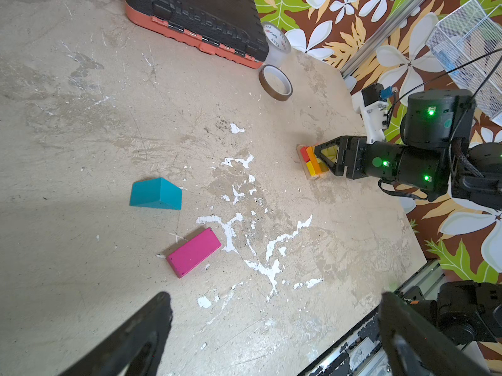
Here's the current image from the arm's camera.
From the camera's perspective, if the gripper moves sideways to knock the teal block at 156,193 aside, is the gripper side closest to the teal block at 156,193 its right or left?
Left.

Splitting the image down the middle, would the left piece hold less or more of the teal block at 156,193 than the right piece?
More.

